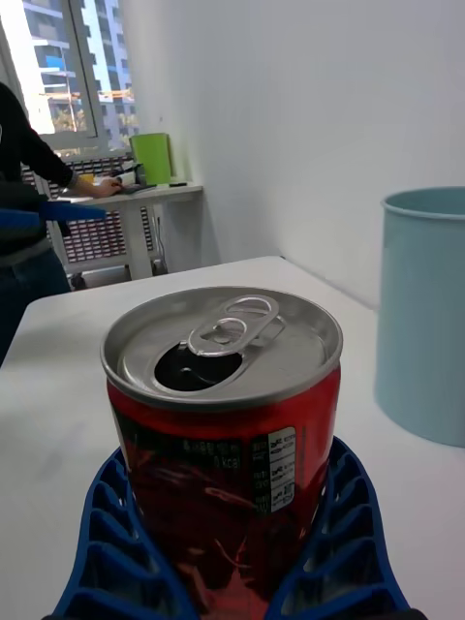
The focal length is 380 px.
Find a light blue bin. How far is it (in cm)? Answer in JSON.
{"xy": [422, 311], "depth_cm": 33.4}
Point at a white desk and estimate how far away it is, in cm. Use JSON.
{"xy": [68, 388], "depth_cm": 51.3}
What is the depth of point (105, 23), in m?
2.918
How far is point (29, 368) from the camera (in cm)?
57.0
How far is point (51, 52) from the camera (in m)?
2.926
